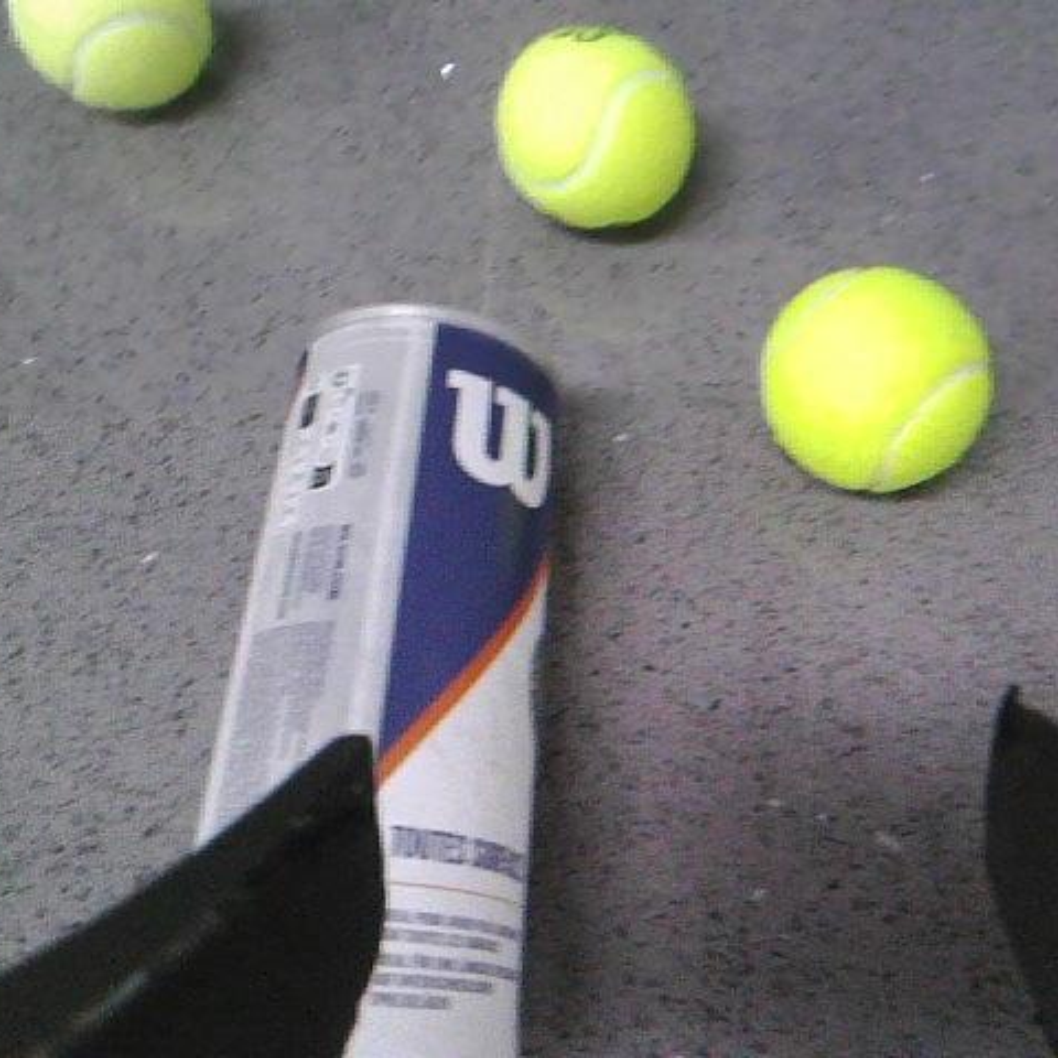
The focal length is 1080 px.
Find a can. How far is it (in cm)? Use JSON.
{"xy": [400, 578], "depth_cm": 25.4}
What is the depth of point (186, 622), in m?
0.325
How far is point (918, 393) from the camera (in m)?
0.299
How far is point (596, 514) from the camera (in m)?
0.343
